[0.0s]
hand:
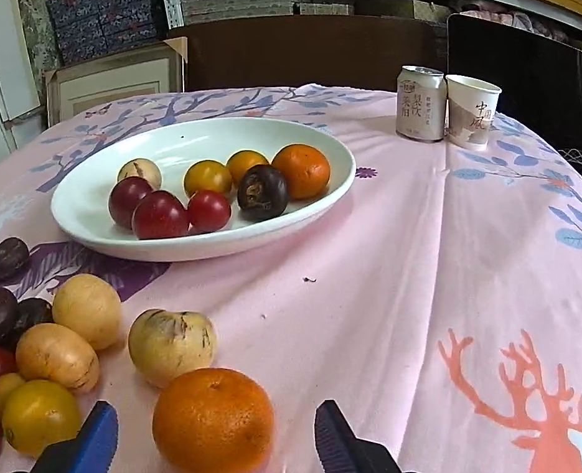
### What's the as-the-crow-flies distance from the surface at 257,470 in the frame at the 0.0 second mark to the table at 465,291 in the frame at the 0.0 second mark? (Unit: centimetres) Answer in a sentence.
The segment joining the surface at 257,470 in the frame at the 0.0 second mark and the table at 465,291 in the frame at the 0.0 second mark has a length of 16.3 centimetres.

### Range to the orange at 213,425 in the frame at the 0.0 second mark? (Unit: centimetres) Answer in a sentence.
The orange at 213,425 in the frame at the 0.0 second mark sits 11.7 centimetres from the camera.

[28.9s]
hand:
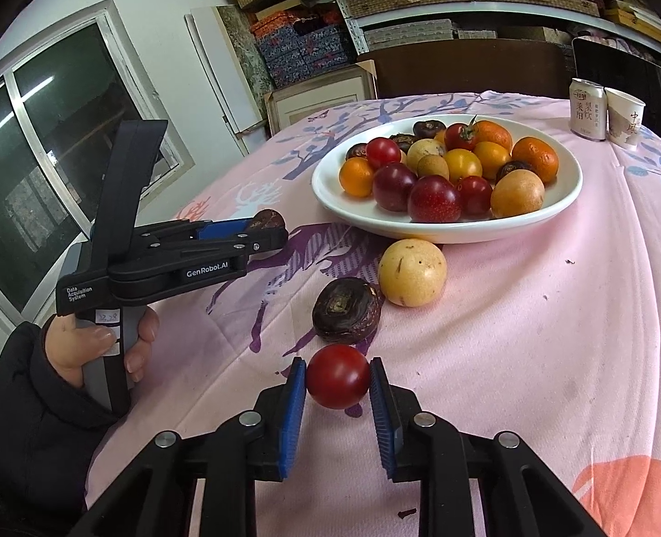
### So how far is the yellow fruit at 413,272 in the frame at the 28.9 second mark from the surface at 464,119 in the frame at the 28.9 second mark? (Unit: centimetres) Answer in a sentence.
In the real scene, the yellow fruit at 413,272 in the frame at the 28.9 second mark and the surface at 464,119 in the frame at the 28.9 second mark are separated by 27.4 centimetres, point to point.

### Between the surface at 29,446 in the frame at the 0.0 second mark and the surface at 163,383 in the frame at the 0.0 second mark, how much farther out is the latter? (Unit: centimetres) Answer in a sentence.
Taking the surface at 29,446 in the frame at the 0.0 second mark as the reference, the surface at 163,383 in the frame at the 0.0 second mark is farther away by 4.4 centimetres.

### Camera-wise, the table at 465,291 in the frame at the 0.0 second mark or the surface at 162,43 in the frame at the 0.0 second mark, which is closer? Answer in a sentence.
Weighing the table at 465,291 in the frame at the 0.0 second mark against the surface at 162,43 in the frame at the 0.0 second mark for camera distance, the nearer is the table at 465,291 in the frame at the 0.0 second mark.

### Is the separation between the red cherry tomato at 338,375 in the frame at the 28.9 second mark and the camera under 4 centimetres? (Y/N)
N

